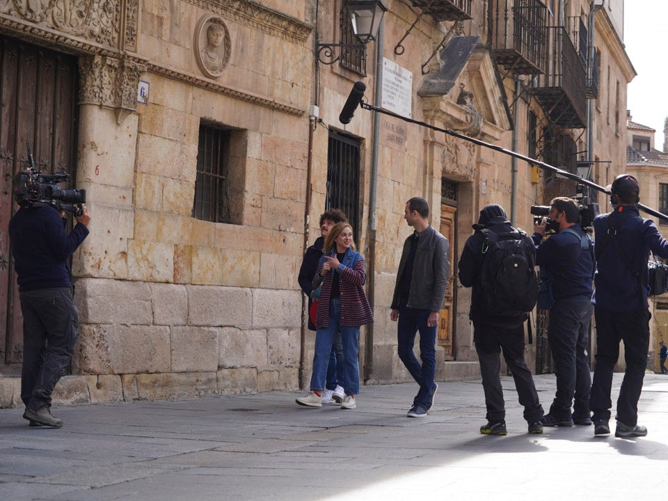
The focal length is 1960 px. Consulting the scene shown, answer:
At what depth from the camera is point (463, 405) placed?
19279 millimetres

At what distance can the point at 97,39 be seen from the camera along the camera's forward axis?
17.0 metres

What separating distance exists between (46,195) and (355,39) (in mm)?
11636

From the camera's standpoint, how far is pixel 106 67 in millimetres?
17230

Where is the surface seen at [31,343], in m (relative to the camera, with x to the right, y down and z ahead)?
(-2.04, 0.63, 13.26)

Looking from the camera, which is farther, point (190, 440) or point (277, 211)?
point (277, 211)

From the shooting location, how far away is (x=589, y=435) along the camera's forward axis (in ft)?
45.1

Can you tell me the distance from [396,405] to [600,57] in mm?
37346

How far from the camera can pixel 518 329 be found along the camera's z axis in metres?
14.0

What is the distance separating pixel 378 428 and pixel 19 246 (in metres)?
3.03

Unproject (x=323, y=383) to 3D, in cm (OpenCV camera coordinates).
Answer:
(-9, 116, 1706)

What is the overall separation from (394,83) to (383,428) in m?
12.5

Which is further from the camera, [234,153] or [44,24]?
[234,153]

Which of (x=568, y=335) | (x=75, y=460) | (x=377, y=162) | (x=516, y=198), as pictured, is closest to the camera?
(x=75, y=460)

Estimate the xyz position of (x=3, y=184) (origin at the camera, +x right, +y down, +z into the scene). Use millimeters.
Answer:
(-2659, -535, 15830)

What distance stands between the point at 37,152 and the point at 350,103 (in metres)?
4.08

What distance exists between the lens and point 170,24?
18536 mm

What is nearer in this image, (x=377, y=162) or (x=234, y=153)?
(x=234, y=153)

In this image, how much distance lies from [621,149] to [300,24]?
3981 centimetres

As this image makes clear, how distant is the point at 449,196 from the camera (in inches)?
1241

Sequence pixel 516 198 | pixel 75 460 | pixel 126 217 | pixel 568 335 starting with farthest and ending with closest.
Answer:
pixel 516 198 > pixel 126 217 > pixel 568 335 > pixel 75 460

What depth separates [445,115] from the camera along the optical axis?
28.8m

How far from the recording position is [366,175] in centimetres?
2507
